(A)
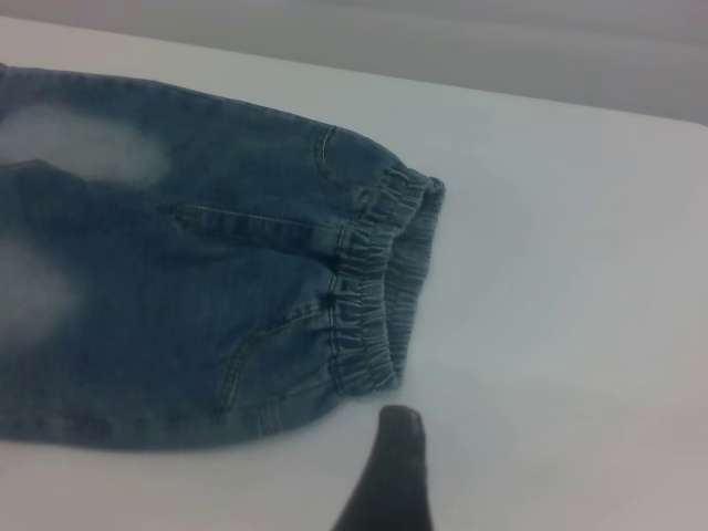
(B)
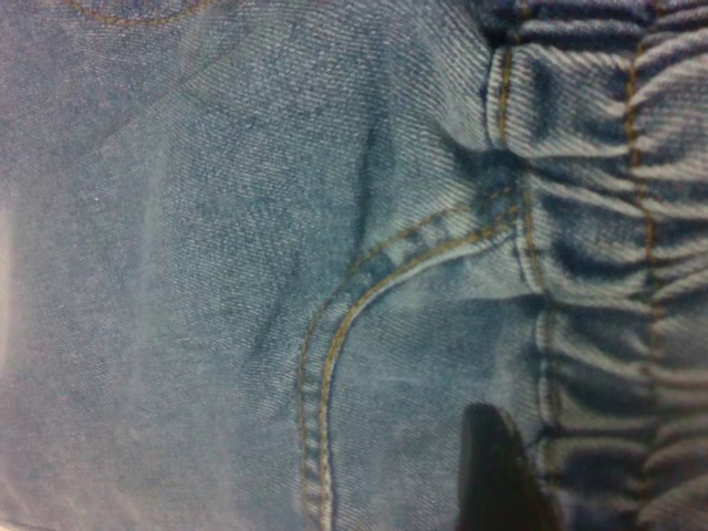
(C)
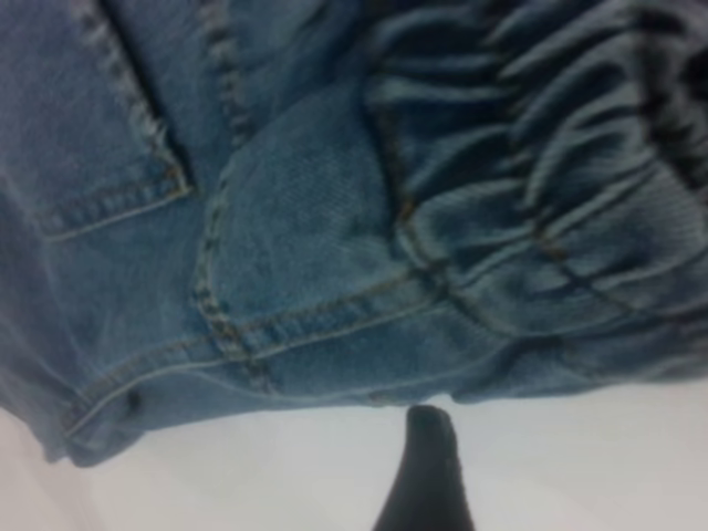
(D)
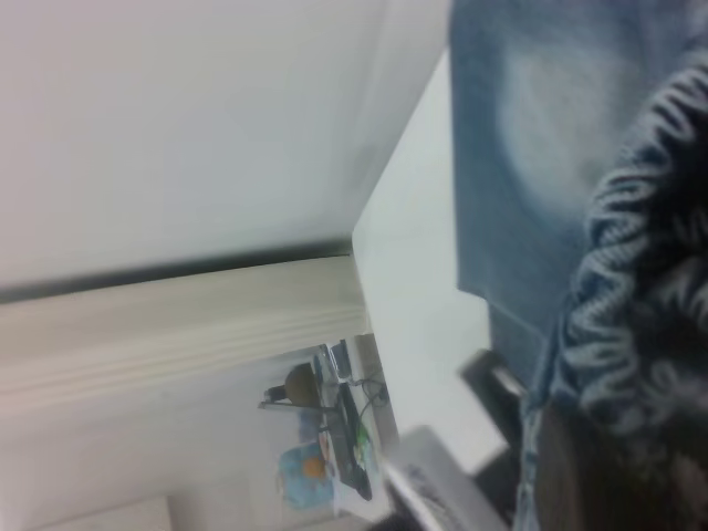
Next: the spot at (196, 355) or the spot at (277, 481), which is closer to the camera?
the spot at (196, 355)

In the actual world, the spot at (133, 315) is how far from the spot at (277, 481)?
My estimate is 1965 mm.

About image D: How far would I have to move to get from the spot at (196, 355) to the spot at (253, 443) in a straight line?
Approximately 1864 mm.

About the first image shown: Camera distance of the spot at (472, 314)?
The spot at (472, 314) sits about 504 mm away.

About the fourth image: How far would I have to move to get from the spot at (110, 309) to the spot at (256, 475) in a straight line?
The distance is about 1955 mm.

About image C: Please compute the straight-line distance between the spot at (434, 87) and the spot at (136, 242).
Straight line: 144 mm.

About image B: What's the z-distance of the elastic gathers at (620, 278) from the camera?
I'd estimate 121 mm.

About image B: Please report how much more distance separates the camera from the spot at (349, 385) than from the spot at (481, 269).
Close to 22 mm.

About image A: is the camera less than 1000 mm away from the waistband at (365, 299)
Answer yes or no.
yes

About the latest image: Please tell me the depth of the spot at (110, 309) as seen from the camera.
I'd estimate 976 mm.

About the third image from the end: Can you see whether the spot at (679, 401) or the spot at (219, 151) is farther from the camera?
The spot at (219, 151) is farther.

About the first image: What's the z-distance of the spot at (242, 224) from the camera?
The depth is 542 mm.

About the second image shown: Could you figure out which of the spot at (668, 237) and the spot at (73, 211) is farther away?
That would be the spot at (73, 211).

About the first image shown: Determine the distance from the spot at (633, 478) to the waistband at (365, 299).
About 214 mm.

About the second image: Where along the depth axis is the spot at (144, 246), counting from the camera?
I'd say 177 mm.

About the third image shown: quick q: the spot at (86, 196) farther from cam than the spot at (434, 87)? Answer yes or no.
yes

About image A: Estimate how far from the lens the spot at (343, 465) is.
The spot at (343, 465) sits about 433 mm away.

